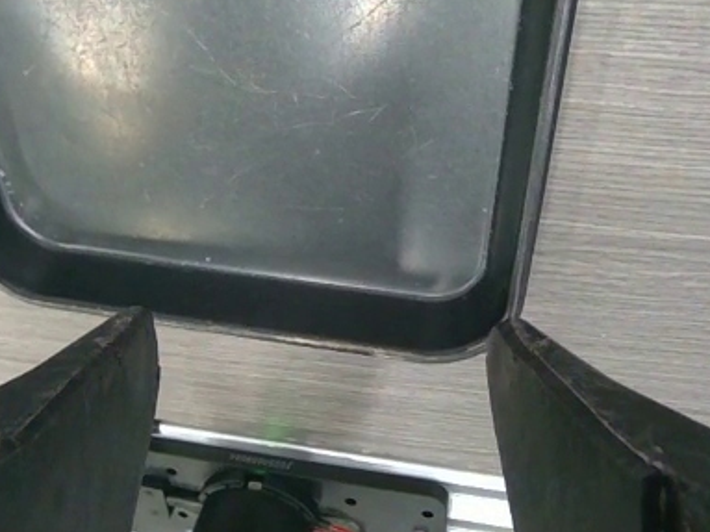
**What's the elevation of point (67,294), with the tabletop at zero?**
2.1 centimetres

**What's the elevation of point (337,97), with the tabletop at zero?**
0.0 centimetres

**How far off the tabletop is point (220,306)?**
1.6 centimetres

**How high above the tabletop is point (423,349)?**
2.3 centimetres

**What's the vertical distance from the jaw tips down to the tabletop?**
14.8 centimetres

